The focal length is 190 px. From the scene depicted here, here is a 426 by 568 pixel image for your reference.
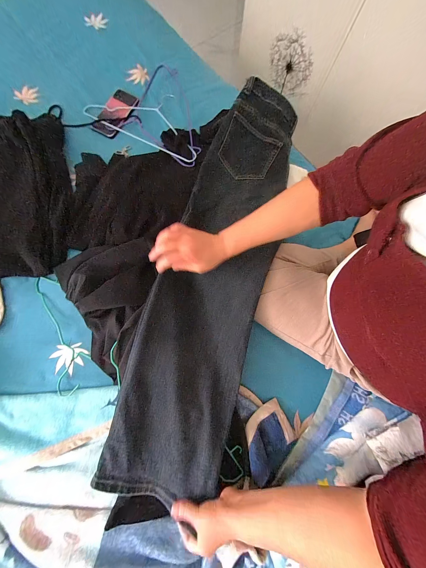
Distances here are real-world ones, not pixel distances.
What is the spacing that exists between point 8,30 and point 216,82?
0.611 meters

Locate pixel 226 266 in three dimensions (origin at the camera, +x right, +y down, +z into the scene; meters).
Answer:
(0.030, -0.039, 0.417)

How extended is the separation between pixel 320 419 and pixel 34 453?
2.024ft

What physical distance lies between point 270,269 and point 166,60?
28.66 inches

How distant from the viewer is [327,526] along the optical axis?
0.251m

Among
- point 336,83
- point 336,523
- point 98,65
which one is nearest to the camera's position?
point 336,523

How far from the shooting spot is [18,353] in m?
0.444

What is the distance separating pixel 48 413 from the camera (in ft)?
1.369

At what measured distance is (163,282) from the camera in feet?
1.304

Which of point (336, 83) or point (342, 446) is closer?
point (342, 446)

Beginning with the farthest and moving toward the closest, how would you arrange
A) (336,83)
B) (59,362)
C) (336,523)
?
(336,83) > (59,362) > (336,523)

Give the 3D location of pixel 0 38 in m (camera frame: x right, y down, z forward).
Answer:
(-0.627, -0.725, 0.566)

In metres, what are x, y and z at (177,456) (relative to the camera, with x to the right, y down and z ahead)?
(-0.069, 0.340, 0.378)

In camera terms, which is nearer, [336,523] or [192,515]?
[336,523]

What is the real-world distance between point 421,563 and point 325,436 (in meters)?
0.247

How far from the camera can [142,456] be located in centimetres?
38.0

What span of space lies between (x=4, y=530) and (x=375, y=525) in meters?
0.635

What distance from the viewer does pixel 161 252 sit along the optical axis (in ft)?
1.170

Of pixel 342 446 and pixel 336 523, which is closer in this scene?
pixel 336 523

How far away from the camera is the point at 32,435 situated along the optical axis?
40.4 centimetres

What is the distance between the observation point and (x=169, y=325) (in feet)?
1.349

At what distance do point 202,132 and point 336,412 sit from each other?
31.07 inches

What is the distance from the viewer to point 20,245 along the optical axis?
478 mm
